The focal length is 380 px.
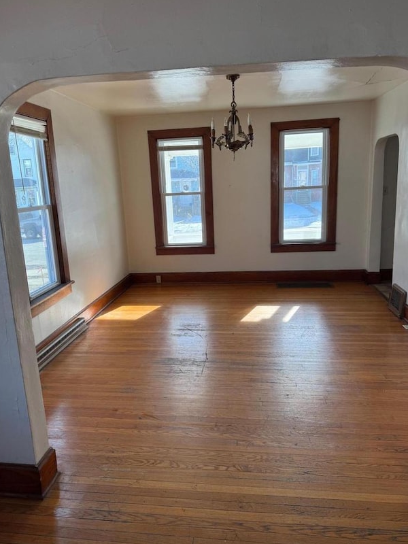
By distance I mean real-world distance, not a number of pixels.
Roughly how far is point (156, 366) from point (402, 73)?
3.84 meters

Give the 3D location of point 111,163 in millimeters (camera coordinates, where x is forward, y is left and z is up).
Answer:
(5668, 1396, 1644)

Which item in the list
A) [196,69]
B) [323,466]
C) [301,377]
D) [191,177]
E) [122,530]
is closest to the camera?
[196,69]

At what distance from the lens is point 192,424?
8.77 ft

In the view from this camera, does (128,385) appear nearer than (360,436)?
No

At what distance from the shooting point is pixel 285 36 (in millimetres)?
1526

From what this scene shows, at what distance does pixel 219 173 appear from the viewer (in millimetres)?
5928

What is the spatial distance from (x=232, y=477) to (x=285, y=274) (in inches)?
169

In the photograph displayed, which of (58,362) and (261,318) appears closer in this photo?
(58,362)

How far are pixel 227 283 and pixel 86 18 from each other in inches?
194

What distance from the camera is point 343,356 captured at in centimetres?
358

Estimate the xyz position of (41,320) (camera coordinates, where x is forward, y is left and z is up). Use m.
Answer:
(3.71, 1.60, -0.48)

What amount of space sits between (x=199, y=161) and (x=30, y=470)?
16.1 ft

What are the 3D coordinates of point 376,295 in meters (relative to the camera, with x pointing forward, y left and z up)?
(5.33, -2.43, -0.33)

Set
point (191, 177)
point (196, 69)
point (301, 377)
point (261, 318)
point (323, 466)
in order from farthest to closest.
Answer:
point (191, 177) > point (261, 318) > point (301, 377) > point (323, 466) > point (196, 69)

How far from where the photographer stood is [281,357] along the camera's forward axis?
363 cm

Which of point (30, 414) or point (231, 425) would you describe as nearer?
point (30, 414)

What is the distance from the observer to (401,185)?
448 cm

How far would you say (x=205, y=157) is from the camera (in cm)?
588

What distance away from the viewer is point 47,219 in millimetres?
3949

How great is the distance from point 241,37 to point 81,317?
375 cm

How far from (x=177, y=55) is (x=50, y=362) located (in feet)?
10.3

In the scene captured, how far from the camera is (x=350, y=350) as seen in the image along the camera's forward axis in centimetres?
371
